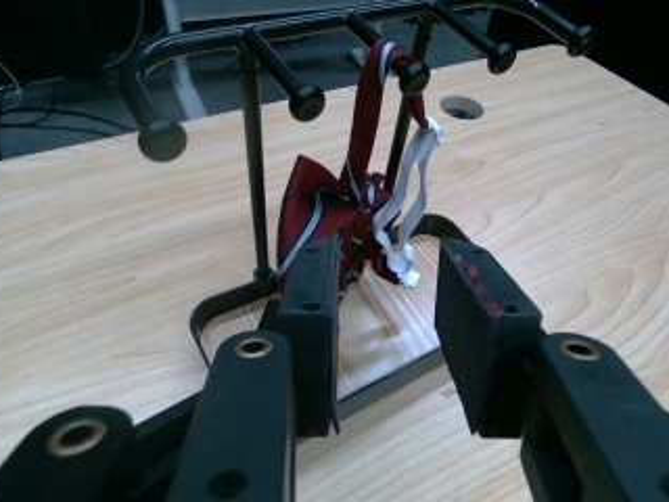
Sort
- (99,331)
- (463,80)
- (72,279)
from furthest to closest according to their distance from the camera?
(463,80) > (72,279) > (99,331)

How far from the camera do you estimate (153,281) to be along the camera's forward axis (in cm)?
32.6

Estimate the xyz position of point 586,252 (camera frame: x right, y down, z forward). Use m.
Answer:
(0.208, 0.001, 0.368)

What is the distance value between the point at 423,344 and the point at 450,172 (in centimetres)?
19.6

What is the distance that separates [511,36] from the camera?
1461 mm

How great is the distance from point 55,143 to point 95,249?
4.388 ft

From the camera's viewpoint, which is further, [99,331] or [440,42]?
[440,42]

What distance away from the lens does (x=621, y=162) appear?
0.455 m

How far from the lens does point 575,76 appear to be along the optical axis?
1.871 feet

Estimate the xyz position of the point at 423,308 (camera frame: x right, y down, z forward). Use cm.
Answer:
(6.2, 4.0, 31.3)

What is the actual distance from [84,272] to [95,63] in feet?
4.523

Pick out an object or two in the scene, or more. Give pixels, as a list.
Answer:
- maroon bow tie (333, 214)

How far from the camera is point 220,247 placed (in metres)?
0.350

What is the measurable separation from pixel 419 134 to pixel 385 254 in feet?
0.295

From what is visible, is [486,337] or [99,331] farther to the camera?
[99,331]

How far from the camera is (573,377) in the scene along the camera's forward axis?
0.061 meters

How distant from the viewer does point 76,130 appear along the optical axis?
58.34 inches

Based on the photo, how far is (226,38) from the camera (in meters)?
0.169
